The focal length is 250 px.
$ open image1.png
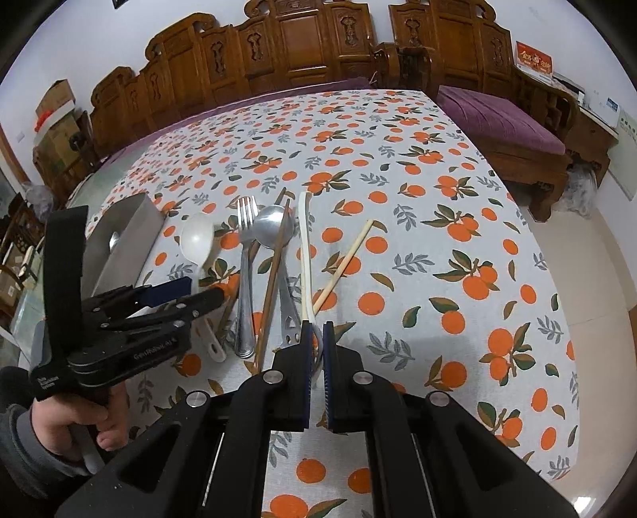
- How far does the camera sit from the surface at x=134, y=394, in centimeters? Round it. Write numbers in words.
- seventeen centimetres
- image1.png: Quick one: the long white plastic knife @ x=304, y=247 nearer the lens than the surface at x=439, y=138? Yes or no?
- yes
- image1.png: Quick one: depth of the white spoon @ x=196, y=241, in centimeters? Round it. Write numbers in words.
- twenty-five centimetres
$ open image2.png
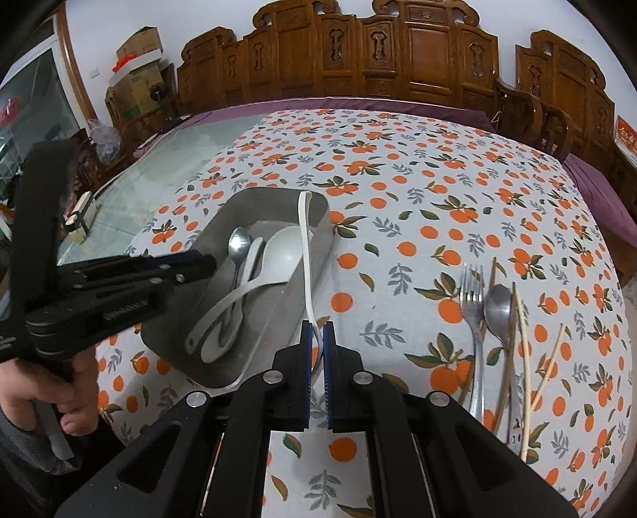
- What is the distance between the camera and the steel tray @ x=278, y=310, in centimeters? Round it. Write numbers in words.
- eighteen centimetres
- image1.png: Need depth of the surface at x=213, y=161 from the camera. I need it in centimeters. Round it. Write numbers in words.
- thirty-nine centimetres
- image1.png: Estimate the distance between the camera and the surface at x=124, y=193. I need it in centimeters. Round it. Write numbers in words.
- forty-three centimetres
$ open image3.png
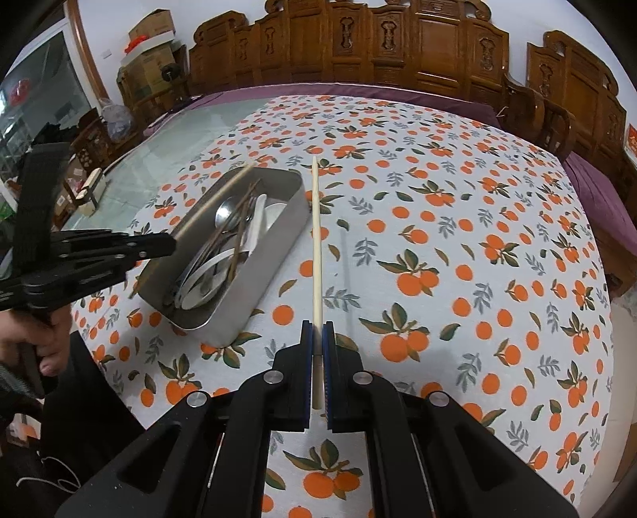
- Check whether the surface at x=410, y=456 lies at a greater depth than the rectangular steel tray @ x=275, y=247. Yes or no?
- no
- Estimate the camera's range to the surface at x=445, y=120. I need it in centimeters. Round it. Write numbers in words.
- forty-four centimetres
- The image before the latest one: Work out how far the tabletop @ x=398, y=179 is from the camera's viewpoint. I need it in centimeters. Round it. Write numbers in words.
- thirty-three centimetres
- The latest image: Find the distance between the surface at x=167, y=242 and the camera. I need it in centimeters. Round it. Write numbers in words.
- nineteen centimetres
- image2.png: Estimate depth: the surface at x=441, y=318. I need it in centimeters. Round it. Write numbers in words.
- twenty centimetres
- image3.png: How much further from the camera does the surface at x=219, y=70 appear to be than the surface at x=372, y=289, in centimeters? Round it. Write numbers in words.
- ninety-seven centimetres
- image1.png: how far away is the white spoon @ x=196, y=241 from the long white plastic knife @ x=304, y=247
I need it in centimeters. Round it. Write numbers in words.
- thirteen centimetres
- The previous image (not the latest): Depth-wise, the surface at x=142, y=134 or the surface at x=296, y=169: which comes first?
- the surface at x=296, y=169
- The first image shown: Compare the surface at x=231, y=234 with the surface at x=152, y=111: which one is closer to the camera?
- the surface at x=231, y=234
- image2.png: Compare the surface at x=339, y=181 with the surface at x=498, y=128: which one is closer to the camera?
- the surface at x=339, y=181
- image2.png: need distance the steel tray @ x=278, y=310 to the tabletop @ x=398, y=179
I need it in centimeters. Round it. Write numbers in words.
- twenty-seven centimetres
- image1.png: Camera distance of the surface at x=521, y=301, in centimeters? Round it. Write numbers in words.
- seventeen centimetres
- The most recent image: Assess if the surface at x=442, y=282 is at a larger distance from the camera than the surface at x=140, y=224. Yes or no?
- no
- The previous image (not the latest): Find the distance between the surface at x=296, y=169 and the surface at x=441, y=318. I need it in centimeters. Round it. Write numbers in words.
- thirty-two centimetres
